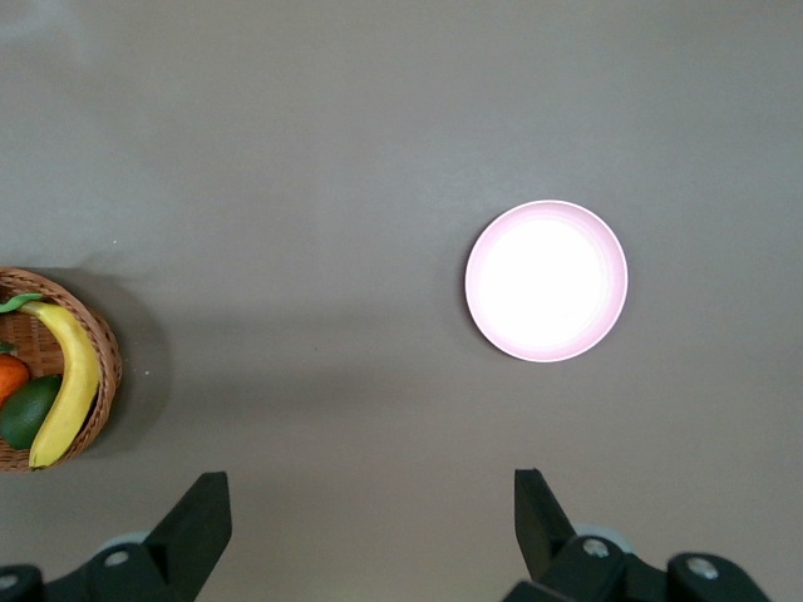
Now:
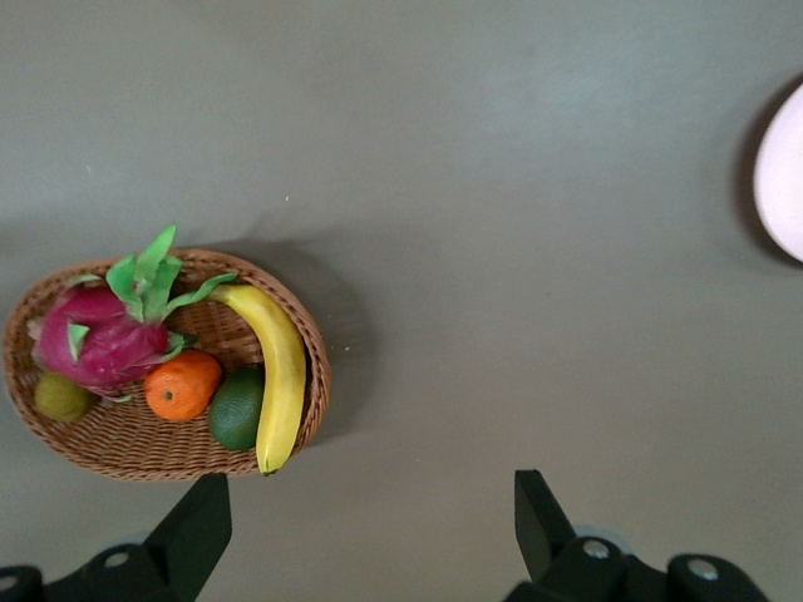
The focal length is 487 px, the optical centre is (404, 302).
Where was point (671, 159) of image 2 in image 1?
[413, 258]
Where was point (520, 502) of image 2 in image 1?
on the gripper
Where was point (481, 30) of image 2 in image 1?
[279, 142]
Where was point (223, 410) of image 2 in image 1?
[13, 410]
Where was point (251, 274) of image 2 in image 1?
[60, 296]
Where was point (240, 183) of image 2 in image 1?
[78, 224]
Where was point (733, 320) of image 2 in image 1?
[459, 390]
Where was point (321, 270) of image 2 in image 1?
[134, 304]
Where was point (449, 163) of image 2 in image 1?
[246, 235]
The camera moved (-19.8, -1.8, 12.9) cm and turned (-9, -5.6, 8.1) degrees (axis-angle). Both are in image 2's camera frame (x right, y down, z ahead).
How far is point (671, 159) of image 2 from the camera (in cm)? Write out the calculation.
Same point in image 1: (413, 258)
Lens distortion: small
With the camera's turn undone = (413, 258) rotated by (9, 5.6, -8.1) degrees = (450, 174)
Shift in x = 450 - 671 = -221 px
Pixels from centre = 450 - 404 = 46 px
Depth = (focal length · move right - pixels from centre · move ahead) / shift = (487 · (-19.8) - 46 · 12.9) / (-221) = (-9642.6 - 593.4) / (-221) = -10236 / (-221) = 46.3 cm
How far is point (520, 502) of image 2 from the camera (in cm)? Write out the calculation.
Same point in image 1: it moves with the camera, so can't triangulate
Estimated depth ≈ 14.1 cm
